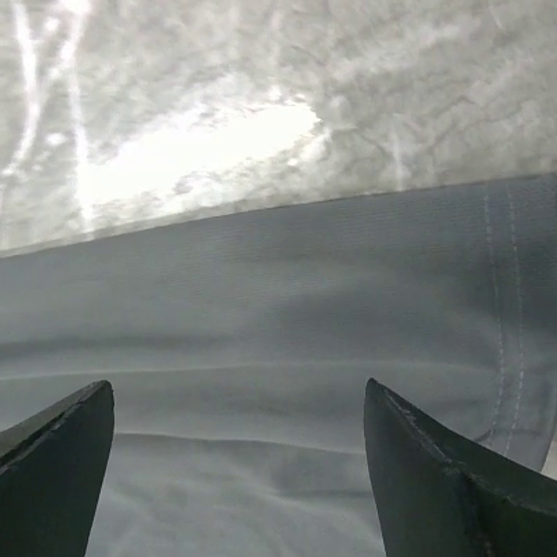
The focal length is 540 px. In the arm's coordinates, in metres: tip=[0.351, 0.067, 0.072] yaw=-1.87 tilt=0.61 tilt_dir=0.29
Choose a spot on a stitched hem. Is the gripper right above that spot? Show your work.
Stitched hem: at (513, 317)
Where the gripper would land: (304, 320)
Gap right in the picture ~ 0.071 m
Gap up in the picture ~ 0.010 m
Picture right, in the arm's axes = (cos(yaw), sin(yaw)) = (cos(-1.87), sin(-1.87)) = (-0.295, -0.956)
Picture up, in the arm's axes = (-sin(yaw), cos(yaw)) = (0.956, -0.295)
Move = gap right * picture right + gap up * picture up = 0.071 * (-0.295, -0.956) + 0.010 * (0.956, -0.295) = (-0.011, -0.071) m
New position = tip + move = (0.351, 0.067) + (-0.011, -0.071) = (0.340, -0.004) m
Length of the move = sqrt((-0.011)**2 + (-0.071)**2) = 0.072 m
Lined up (within 0.02 m)? 0.072 >= 0.02, so no
